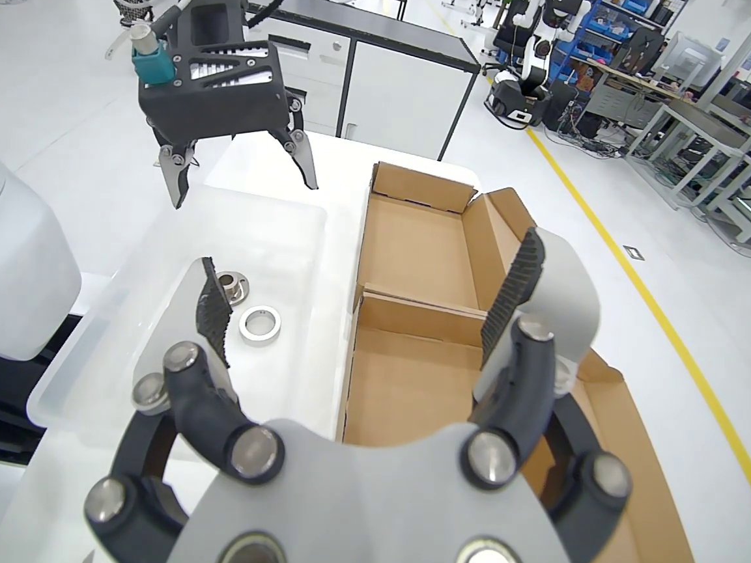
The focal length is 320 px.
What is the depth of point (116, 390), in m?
0.311
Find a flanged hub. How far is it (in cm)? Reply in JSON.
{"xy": [234, 286], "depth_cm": 40.8}
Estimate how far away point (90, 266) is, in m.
1.252
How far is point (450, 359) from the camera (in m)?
0.428
